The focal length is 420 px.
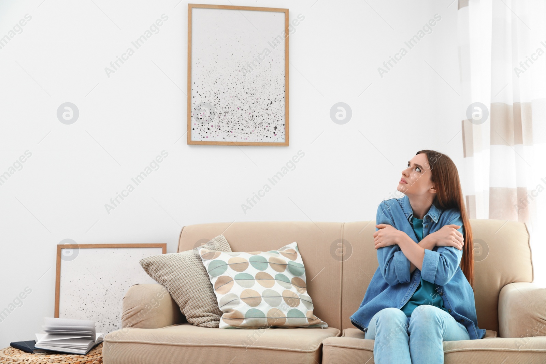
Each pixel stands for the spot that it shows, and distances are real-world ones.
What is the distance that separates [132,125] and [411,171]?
5.28ft

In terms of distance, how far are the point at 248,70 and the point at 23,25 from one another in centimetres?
134

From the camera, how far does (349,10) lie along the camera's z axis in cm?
262

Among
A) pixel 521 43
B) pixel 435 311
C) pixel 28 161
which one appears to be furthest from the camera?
pixel 28 161

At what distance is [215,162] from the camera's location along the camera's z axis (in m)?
2.49

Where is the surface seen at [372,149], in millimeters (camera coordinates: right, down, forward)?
(607, -198, 2572)

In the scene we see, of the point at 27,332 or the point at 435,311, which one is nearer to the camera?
the point at 435,311

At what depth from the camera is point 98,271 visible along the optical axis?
2.34m

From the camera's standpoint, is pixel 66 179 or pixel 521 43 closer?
pixel 521 43

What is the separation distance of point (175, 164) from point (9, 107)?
100 cm

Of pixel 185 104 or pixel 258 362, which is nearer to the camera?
pixel 258 362

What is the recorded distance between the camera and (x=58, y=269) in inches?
92.0

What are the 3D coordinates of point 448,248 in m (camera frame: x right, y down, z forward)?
(0.66, 0.25, 1.57)

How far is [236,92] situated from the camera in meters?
2.50

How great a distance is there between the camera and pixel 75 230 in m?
2.41

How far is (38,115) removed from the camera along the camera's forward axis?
7.99 ft

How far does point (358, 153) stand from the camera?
101 inches

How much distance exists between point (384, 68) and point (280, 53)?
65cm

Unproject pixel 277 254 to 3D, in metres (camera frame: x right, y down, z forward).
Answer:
(0.02, 0.34, 1.97)

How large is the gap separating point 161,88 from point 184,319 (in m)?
1.34

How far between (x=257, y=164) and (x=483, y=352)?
5.09 ft

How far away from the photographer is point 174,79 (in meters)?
2.50

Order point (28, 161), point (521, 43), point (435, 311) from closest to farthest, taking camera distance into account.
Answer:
point (435, 311) → point (521, 43) → point (28, 161)
